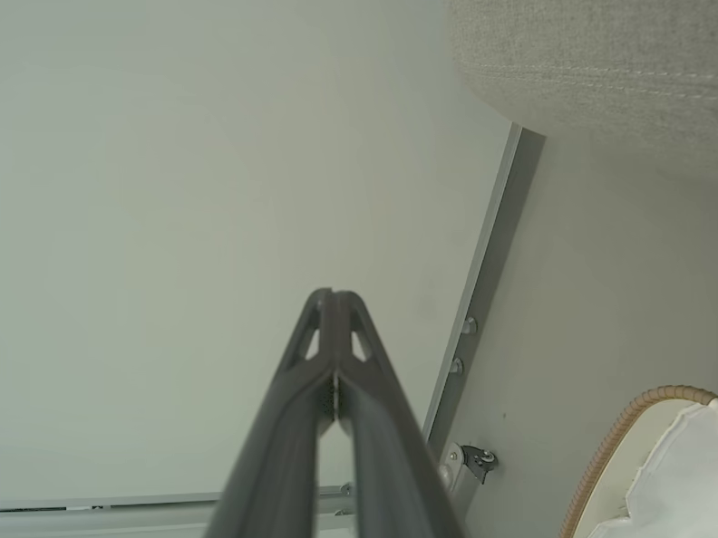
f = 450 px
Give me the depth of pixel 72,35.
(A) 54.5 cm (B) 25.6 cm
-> A
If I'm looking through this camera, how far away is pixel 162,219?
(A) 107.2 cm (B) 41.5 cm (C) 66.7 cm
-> C
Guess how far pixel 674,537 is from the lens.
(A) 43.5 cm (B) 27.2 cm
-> A
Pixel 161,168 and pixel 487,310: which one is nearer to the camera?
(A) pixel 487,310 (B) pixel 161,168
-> B
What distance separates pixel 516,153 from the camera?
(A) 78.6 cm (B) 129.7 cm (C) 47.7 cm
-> A
